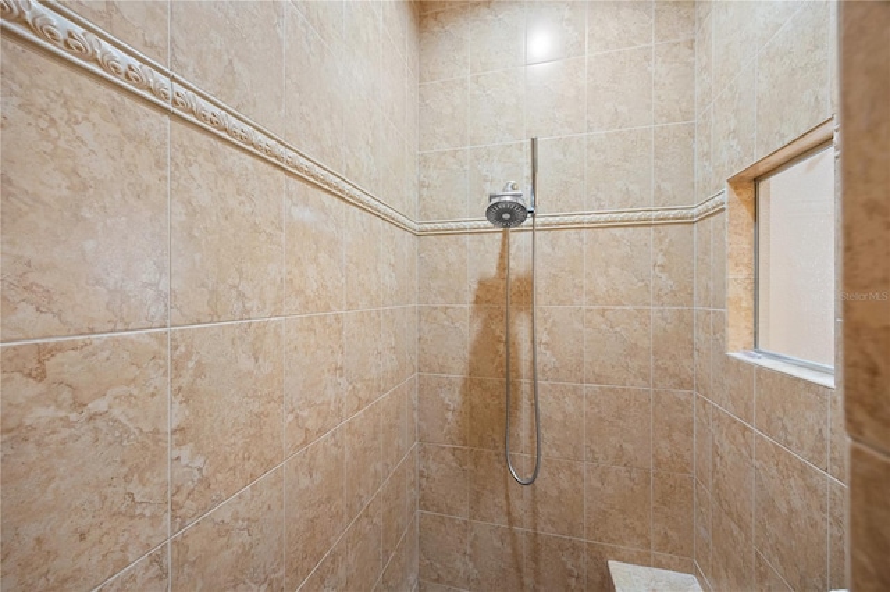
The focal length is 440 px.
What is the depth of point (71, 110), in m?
0.49
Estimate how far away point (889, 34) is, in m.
0.25
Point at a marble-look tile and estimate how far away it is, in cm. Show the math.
Pixel: (223, 413)
Endpoints: (178, 530), (242, 324)
Apparent size = sqrt((242 - 178)^2 + (530 - 324)^2) = 216 px
Physical size ≈ 32.0 cm
Distance = focal length * physical size / apparent size = 440 * 32.0 / 216 = 65.2 cm
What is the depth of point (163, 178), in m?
0.57
